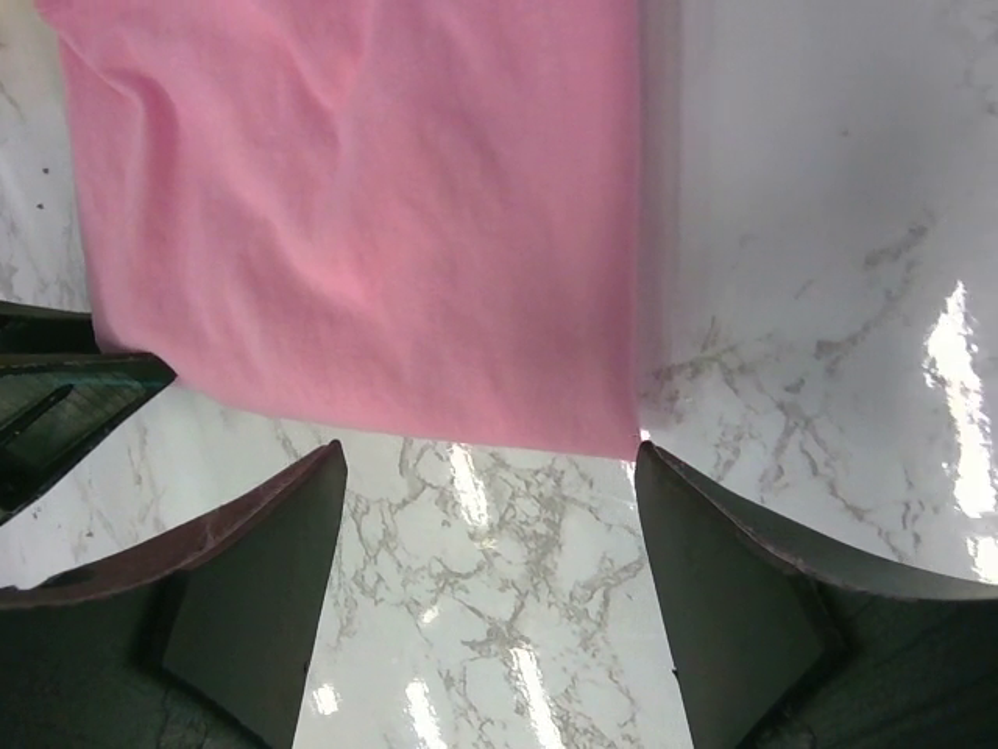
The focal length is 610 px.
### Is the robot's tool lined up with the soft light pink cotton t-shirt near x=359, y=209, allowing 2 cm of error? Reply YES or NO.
NO

